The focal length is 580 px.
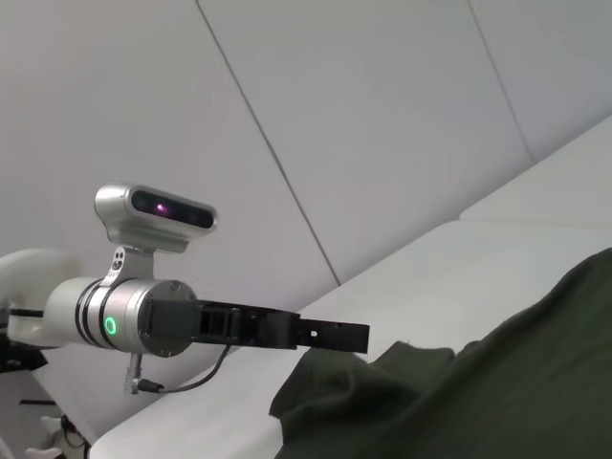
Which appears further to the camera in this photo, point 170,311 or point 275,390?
point 275,390

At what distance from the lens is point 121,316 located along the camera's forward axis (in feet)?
1.332

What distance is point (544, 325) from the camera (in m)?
0.476

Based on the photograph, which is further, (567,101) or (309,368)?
(567,101)

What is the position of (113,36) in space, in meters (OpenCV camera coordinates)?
(-0.260, -0.256, 0.767)

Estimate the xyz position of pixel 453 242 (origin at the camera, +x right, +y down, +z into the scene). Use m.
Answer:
(0.195, 0.014, 0.799)

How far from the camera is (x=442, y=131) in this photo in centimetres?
92.1

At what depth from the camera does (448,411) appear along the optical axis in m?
0.422

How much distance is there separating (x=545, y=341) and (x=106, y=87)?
2.024ft

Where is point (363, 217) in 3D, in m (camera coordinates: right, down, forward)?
(0.081, -0.023, 0.899)

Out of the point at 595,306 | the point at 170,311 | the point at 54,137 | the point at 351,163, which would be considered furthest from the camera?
the point at 351,163

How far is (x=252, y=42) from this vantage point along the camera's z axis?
824mm

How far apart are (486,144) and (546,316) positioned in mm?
512

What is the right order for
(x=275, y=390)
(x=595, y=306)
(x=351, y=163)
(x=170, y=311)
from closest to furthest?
1. (x=170, y=311)
2. (x=595, y=306)
3. (x=275, y=390)
4. (x=351, y=163)

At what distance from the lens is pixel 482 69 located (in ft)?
3.050

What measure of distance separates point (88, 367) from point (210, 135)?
0.361m

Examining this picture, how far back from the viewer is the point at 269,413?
58.2 centimetres

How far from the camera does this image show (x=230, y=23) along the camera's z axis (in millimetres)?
812

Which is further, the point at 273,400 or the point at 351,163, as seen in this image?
the point at 351,163

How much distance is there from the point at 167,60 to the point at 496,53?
514mm

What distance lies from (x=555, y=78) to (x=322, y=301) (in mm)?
540

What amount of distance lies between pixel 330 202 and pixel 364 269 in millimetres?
120

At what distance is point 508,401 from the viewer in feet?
1.316
